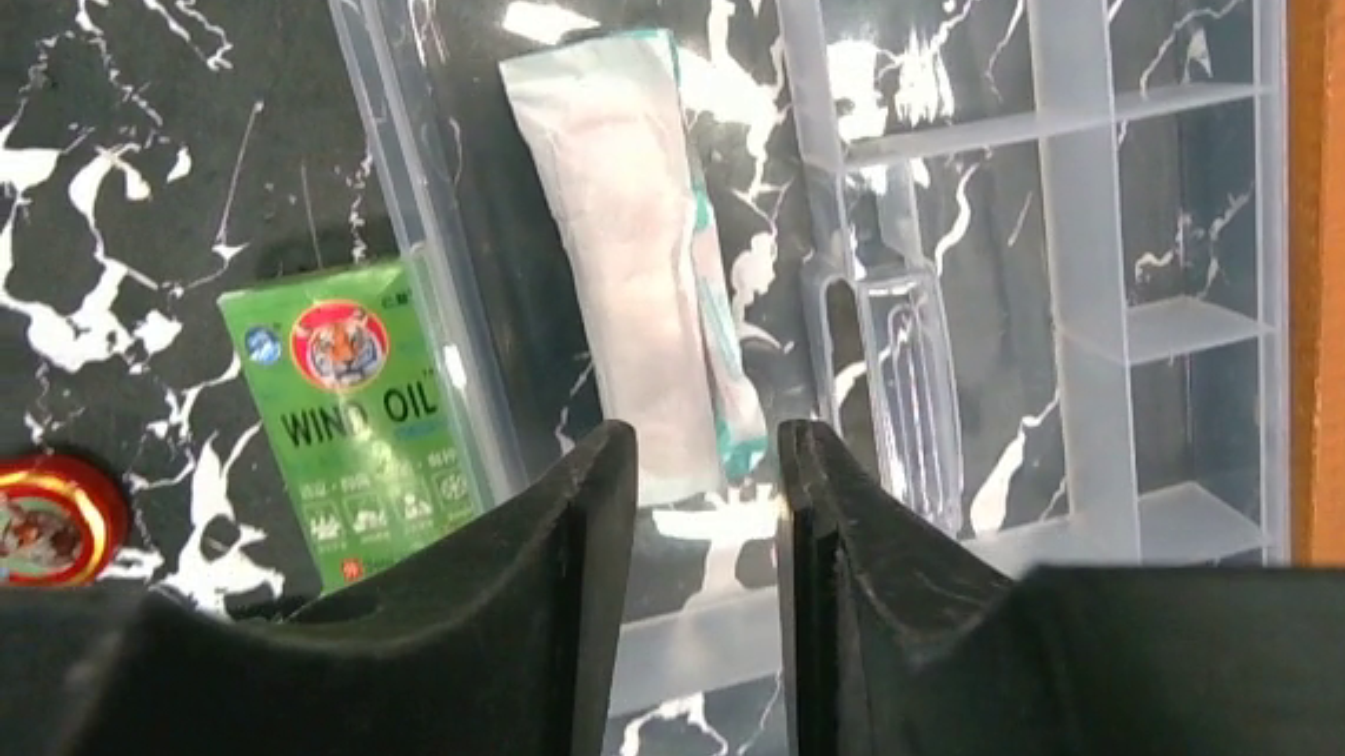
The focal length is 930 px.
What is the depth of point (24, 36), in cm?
15.1
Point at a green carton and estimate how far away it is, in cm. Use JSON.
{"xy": [333, 347], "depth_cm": 15.1}
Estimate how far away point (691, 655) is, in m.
0.191
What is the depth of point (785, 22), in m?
0.170
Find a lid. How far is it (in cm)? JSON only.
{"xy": [64, 516], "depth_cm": 16.4}
